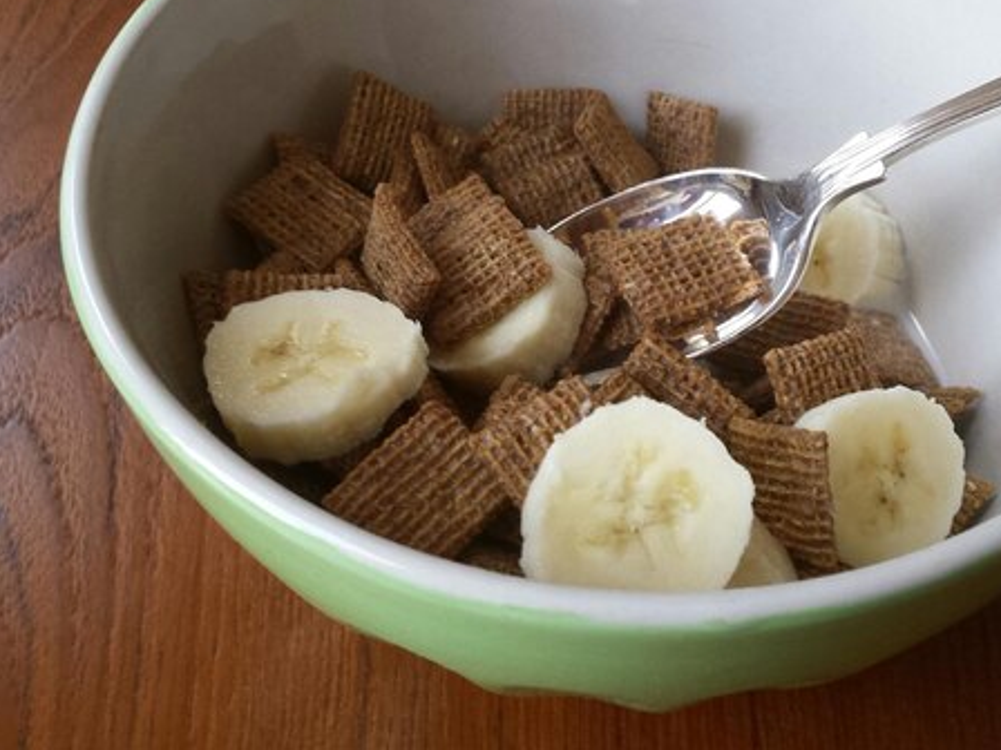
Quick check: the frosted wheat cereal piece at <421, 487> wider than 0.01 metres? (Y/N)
Y
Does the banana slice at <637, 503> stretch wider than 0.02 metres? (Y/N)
Y
